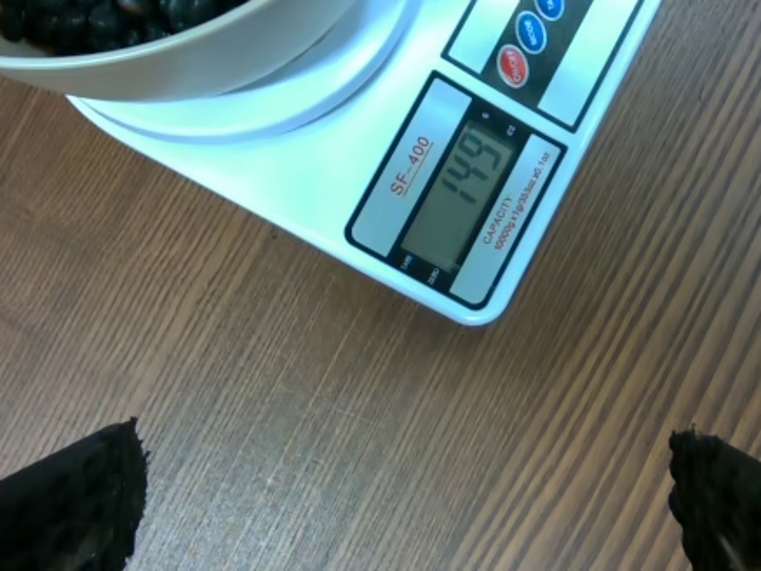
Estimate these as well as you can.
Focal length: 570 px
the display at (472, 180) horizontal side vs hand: right
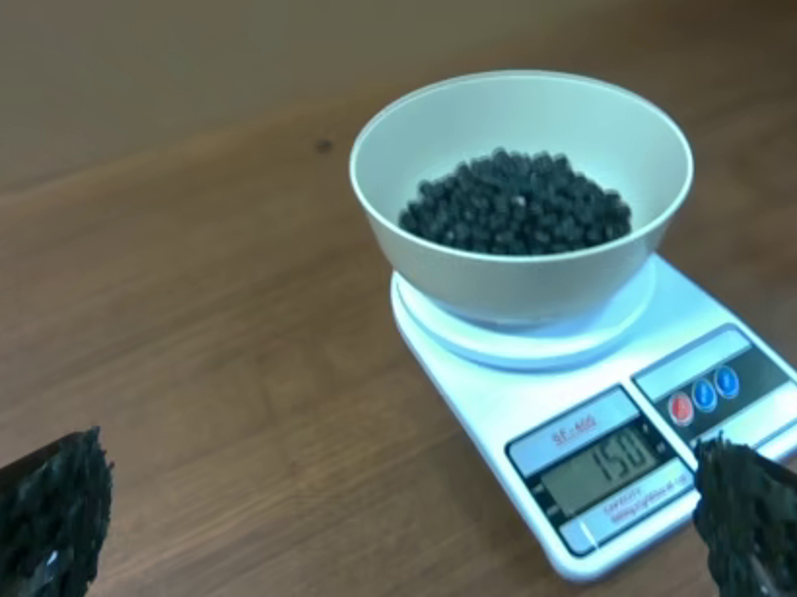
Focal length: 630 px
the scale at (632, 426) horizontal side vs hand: right
